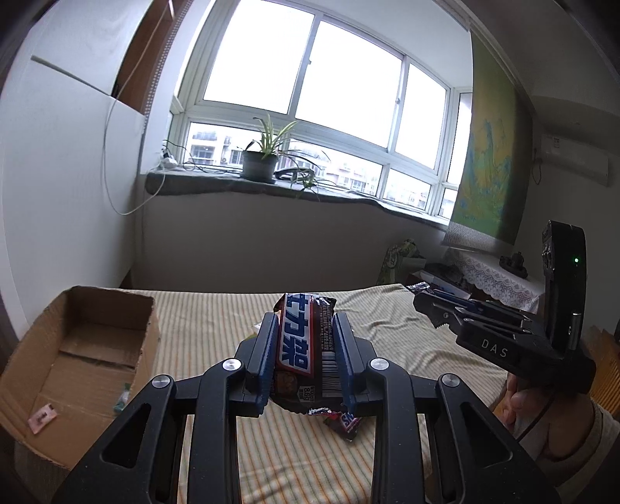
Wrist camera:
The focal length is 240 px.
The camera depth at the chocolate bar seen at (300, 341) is 11.2 centimetres.
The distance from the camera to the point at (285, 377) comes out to 9.9 centimetres.
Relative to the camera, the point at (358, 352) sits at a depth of 9.0 centimetres.
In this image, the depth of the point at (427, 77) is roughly 159.6 centimetres.
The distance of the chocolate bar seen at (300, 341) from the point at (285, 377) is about 2.0 centimetres.
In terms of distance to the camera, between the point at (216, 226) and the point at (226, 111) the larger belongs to the point at (226, 111).
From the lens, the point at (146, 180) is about 63.4 centimetres away.
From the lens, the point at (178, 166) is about 94.3 centimetres away.
